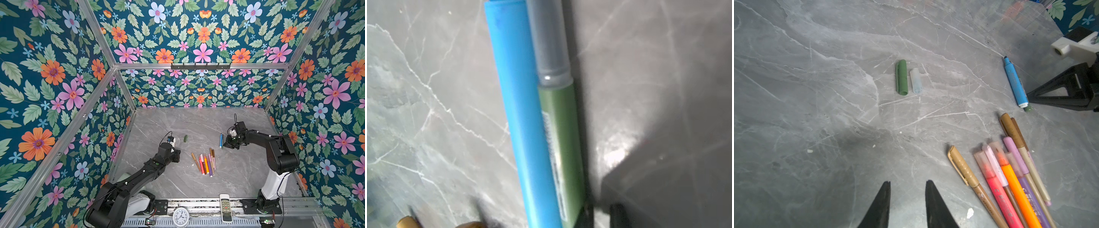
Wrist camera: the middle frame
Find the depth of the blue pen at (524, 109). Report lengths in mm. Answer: 89 millimeters, roughly.
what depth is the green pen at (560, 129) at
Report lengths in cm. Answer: Roughly 8.6 centimeters from the viewpoint.
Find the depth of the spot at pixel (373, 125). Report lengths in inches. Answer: It's about 10.2 inches away.
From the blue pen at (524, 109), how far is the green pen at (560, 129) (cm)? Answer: Roughly 1.4 centimeters in a straight line.
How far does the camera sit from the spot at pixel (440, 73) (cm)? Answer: Close to 14.7 centimeters.
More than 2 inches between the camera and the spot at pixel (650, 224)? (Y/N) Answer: Y
